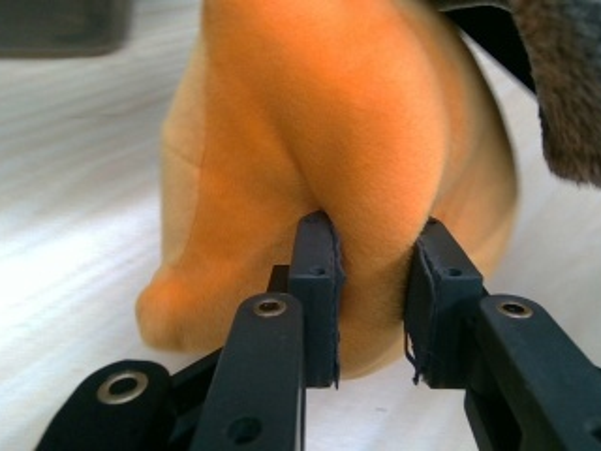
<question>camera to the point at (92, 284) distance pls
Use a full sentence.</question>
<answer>The estimated depth of the point at (92, 284) from the camera is 160 mm.</answer>
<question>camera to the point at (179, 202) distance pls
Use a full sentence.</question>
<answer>The estimated depth of the point at (179, 202) from the camera is 134 mm.</answer>
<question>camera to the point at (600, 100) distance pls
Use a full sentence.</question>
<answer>The estimated depth of the point at (600, 100) from the camera is 110 mm.</answer>
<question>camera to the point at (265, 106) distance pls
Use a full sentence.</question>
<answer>The estimated depth of the point at (265, 106) from the camera is 97 mm.</answer>
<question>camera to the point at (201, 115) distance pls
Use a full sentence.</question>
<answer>The estimated depth of the point at (201, 115) from the camera is 110 mm.</answer>
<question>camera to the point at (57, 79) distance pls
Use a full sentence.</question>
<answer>The estimated depth of the point at (57, 79) from the camera is 203 mm.</answer>
